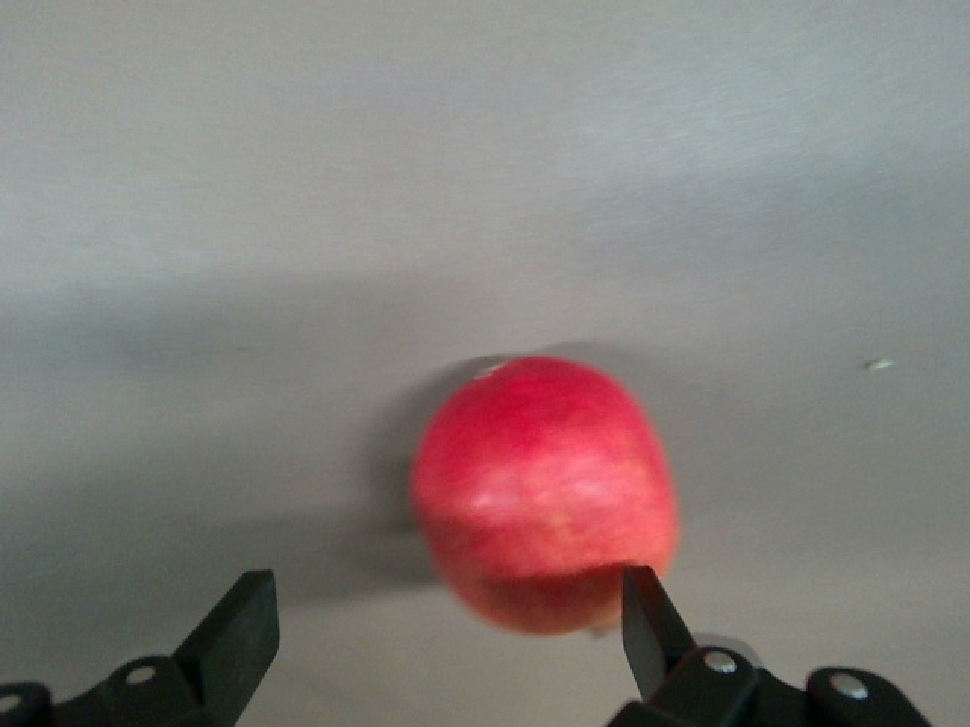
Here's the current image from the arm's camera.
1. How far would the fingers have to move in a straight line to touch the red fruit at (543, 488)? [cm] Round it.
4
